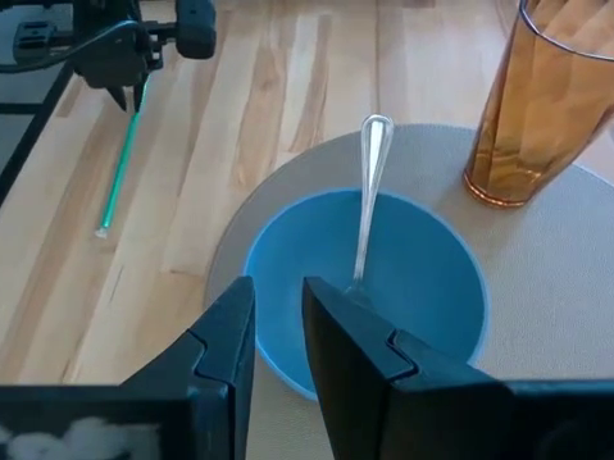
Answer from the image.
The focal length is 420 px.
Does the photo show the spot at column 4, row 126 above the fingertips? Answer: Yes.
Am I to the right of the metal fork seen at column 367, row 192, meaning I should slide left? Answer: No.
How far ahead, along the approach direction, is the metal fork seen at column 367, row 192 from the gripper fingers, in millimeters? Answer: ~186 mm.
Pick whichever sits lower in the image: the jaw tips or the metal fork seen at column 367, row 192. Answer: The jaw tips.
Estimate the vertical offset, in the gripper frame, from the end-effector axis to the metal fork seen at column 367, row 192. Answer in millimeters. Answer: Down by 23 mm.
